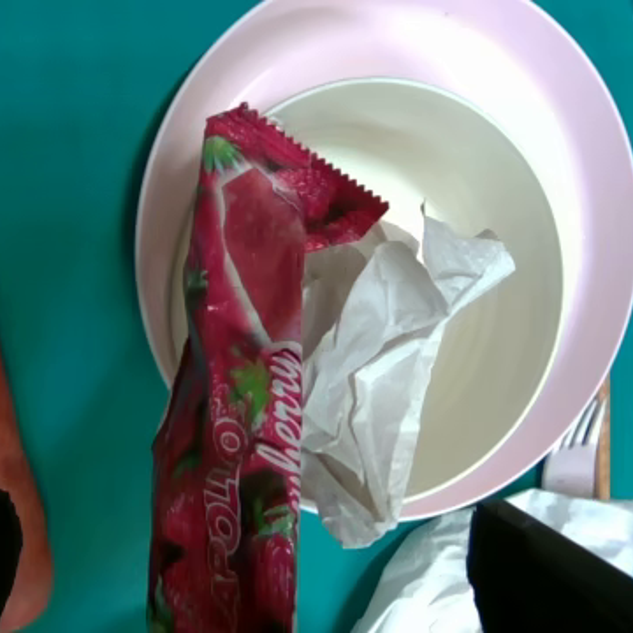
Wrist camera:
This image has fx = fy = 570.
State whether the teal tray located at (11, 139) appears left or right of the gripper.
left
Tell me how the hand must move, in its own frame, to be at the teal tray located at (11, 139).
72 mm to the left, 44 mm up, 111 mm forward
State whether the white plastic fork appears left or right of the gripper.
right
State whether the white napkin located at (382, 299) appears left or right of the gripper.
right
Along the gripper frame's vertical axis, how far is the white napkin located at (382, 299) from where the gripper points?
18 mm up
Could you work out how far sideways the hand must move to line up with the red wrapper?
9 mm to the right
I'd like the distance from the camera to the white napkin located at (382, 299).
132 mm
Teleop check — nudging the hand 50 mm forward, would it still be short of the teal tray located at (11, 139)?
yes
